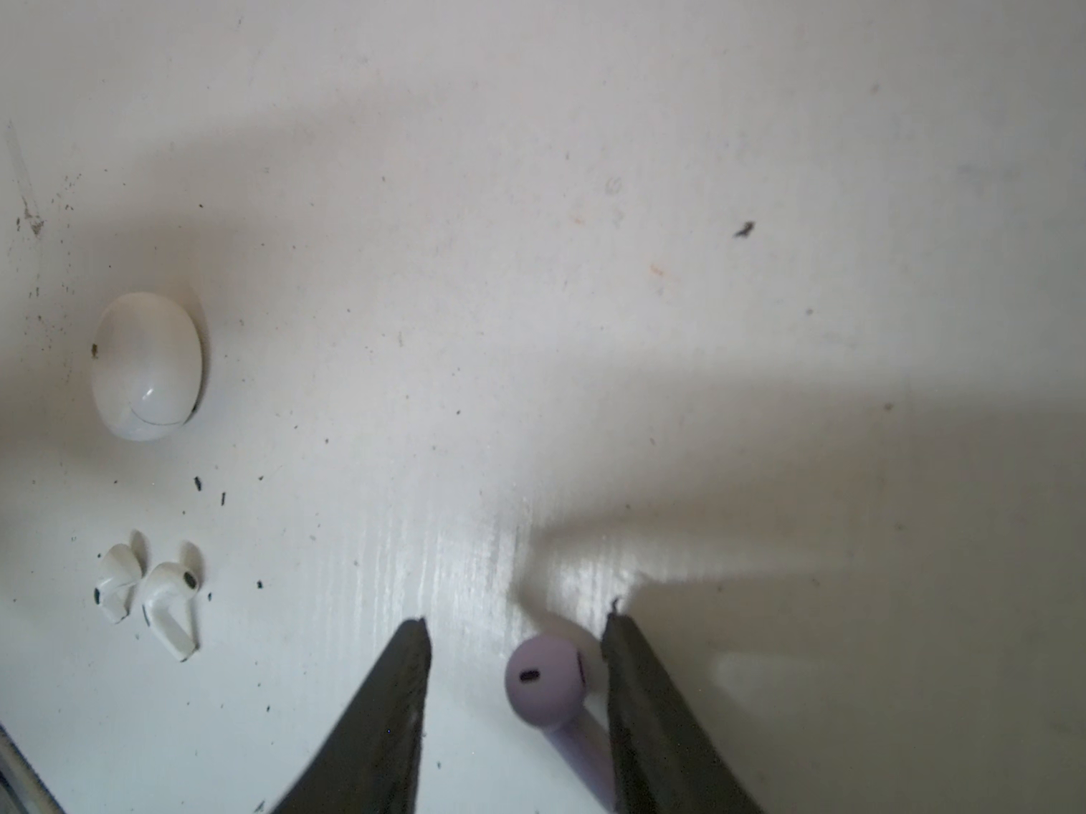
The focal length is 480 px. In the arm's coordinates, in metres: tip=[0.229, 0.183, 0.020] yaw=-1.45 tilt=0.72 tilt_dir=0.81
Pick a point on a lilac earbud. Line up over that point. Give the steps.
Lilac earbud: pixel (544, 680)
Where the gripper would land: (543, 617)
Offset right in the image ~ 0.004 m
Offset up in the image ~ -0.008 m
Image right, in the arm's axes = (cos(yaw), sin(yaw)) = (cos(-1.45), sin(-1.45)) = (0.121, -0.993)
Image up, in the arm's axes = (-sin(yaw), cos(yaw)) = (0.993, 0.121)
Move = offset right * image right + offset up * image up = 0.004 * (0.121, -0.993) + (-0.008) * (0.993, 0.121) = (-0.007, -0.005) m
Target = tip + move = (0.229, 0.183) + (-0.007, -0.005) = (0.222, 0.178) m
Length of the move = sqrt((-0.007)**2 + (-0.005)**2) = 0.009 m
Already lined up (within 0.02 m)? 0.009 < 0.02, so yes
